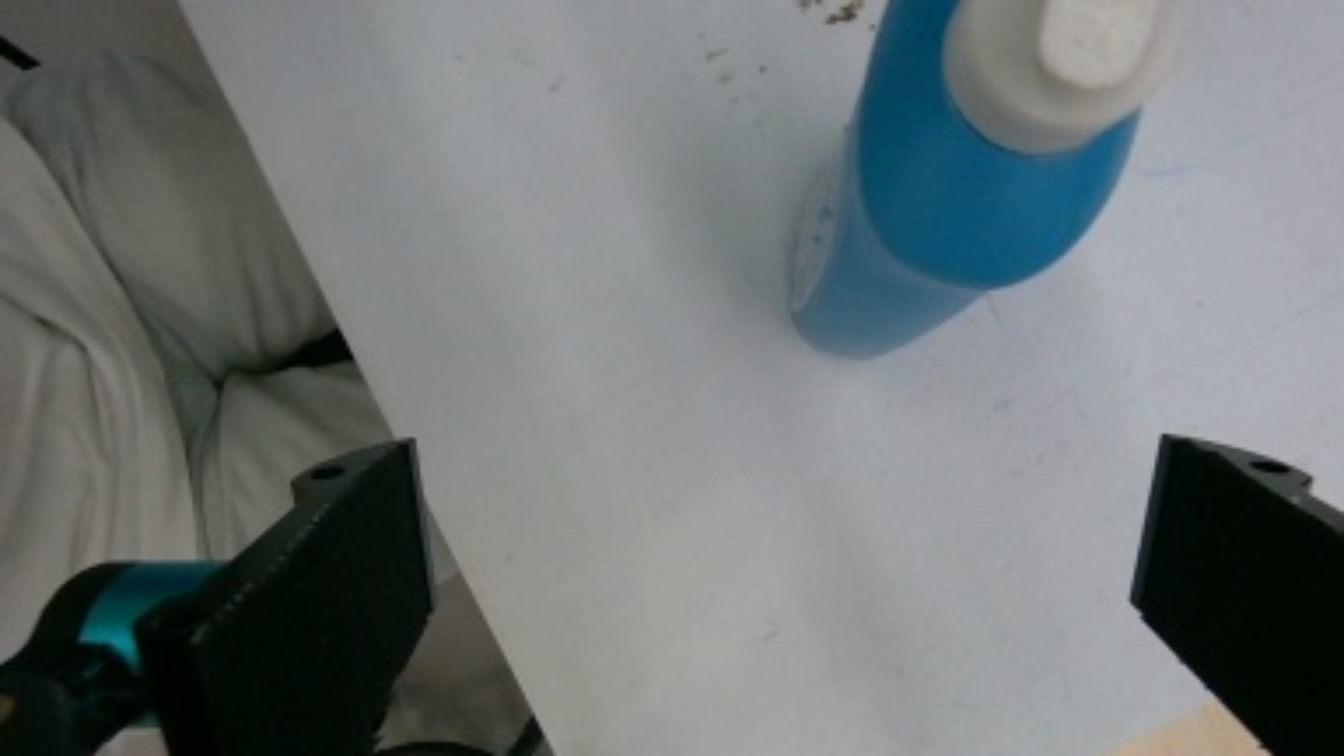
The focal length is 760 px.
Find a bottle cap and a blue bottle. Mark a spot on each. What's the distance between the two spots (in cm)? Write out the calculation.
Bottle cap: at (1051, 61), depth ≈ 10.3 cm
Blue bottle: at (964, 190), depth ≈ 13.5 cm
Offset in the image plane ≈ 0.8 cm
Depth offset = 13.5 − 10.3 = 3.2 cm
Distance = √(offset in the image plane² + depth offset²) = √(0.8² + 3.2²) = 3.3 cm
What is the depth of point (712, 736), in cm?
30.4
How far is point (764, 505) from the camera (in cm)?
30.3
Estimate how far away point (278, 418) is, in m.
0.439
